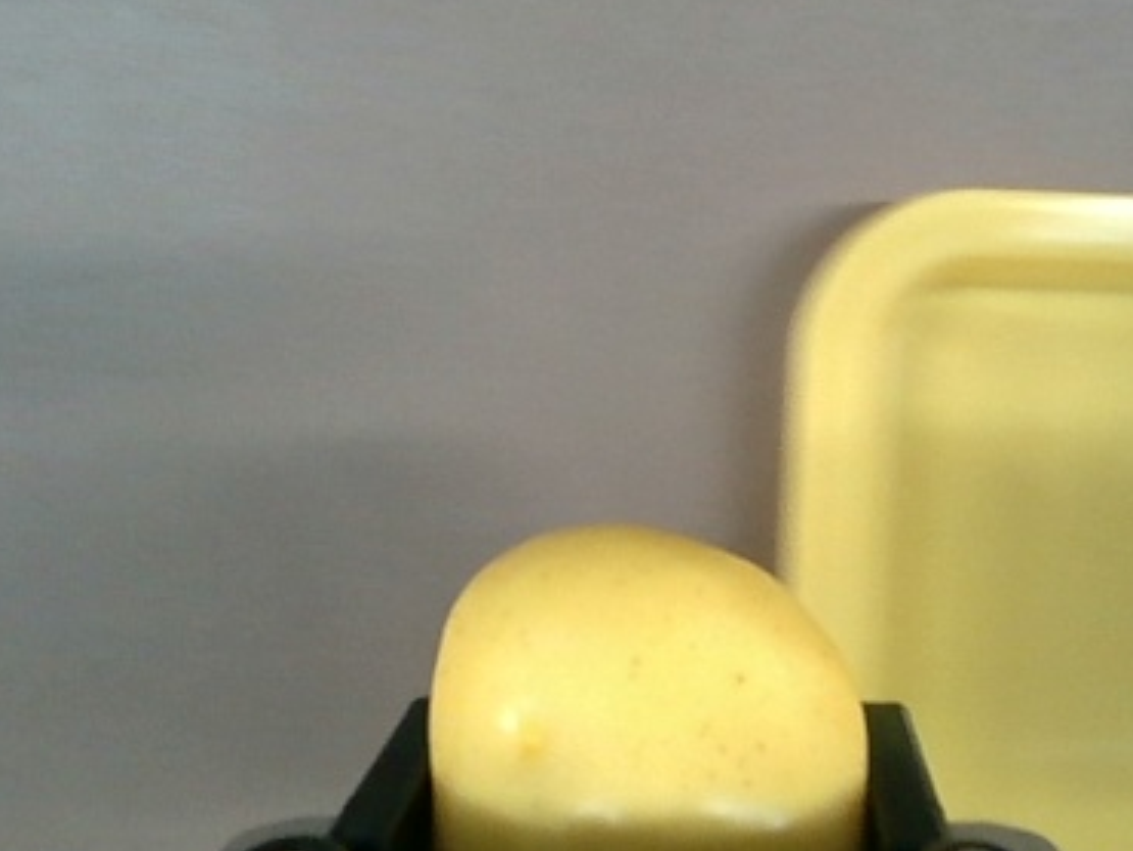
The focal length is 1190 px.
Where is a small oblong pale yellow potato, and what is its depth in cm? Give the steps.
Pixel: (647, 748)
Endpoints: (436, 803), (858, 816)
Apparent size = sqrt((858 - 436)^2 + (816 - 803)^2) = 422 px
Physical size ≈ 4.8 cm
Distance from the camera = focal length * physical size / apparent size = 1190 * 4.8 / 422 = 13.5 cm
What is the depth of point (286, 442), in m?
0.295
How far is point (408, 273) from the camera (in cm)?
28.8
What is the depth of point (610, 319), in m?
0.289
